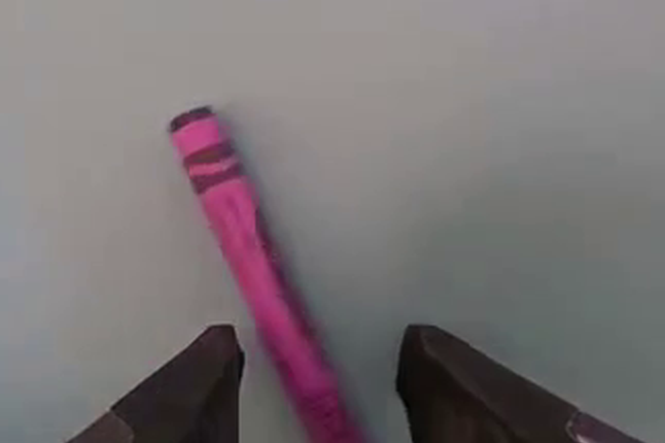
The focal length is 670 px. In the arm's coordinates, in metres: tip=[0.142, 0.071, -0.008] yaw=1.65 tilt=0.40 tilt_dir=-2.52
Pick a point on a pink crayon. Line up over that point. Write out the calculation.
Pink crayon: pixel (276, 341)
Going straight down, the gripper lands at: (323, 359)
Offset right in the image ~ -0.007 m
Offset up in the image ~ 0.004 m
Image right, in the arm's axes = (cos(yaw), sin(yaw)) = (cos(1.65), sin(1.65)) = (-0.079, 0.997)
Image up, in the arm's axes = (-sin(yaw), cos(yaw)) = (-0.997, -0.079)
Move = offset right * image right + offset up * image up = -0.007 * (-0.079, 0.997) + 0.004 * (-0.997, -0.079) = (-0.003, -0.007) m
Goal = tip + move = (0.142, 0.071) + (-0.003, -0.007) = (0.139, 0.064) m
Length of the move = sqrt((-0.003)**2 + (-0.007)**2) = 0.008 m
Lined up already (within 0.02 m)? 0.008 < 0.02, so yes
